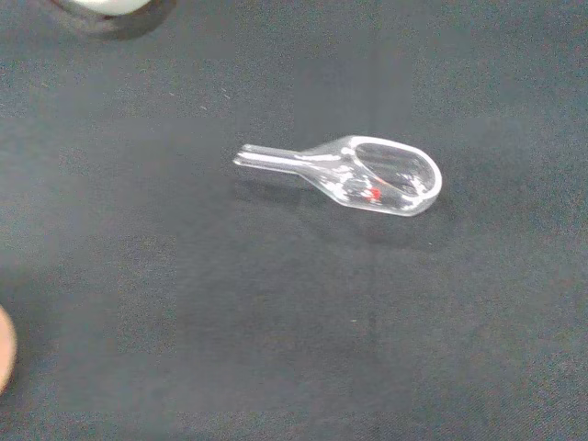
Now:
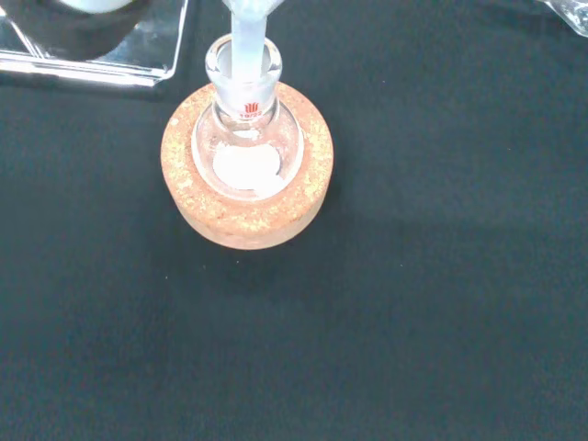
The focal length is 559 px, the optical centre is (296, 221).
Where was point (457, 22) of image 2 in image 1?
[212, 199]
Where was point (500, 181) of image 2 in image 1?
[216, 370]
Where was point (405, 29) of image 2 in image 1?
[155, 208]
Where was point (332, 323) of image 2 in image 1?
out of view
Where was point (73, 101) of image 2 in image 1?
out of view
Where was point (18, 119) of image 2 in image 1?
out of view
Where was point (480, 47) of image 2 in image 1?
[230, 222]
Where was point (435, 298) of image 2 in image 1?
out of view
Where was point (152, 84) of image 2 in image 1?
out of view
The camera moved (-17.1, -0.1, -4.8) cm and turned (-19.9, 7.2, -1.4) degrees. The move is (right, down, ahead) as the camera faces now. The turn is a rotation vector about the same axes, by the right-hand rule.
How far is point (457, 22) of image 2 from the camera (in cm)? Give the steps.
Same point in image 1: (212, 199)
Lens distortion: small
Without the rotation = (212, 199) rotated by (19.9, -7.2, 1.4) degrees = (131, -14)
Disparity in x = 131 - 457 = -326 px
Pixels from centre = 131 - 296 = -165 px
Depth = (focal length * move right - pixels from centre * move ahead) / disparity = (559 * (-17.1) - (-165) * (-4.8)) / (-326) = (-9558.9 - 792) / (-326) = -10350.9 / (-326) = 31.8 cm
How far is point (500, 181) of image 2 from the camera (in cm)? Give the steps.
Same point in image 1: (216, 370)
Lens distortion: small
Without the rotation = (216, 370) rotated by (19.9, -7.2, 1.4) degrees = (144, 171)
Disparity in x = 144 - 500 = -356 px
Pixels from centre = 144 - 296 = -152 px
Depth = (focal length * move right - pixels from centre * move ahead) / disparity = (559 * (-17.1) - (-152) * (-4.8)) / (-356) = (-9558.9 - 729.6) / (-356) = -10288.5 / (-356) = 28.9 cm
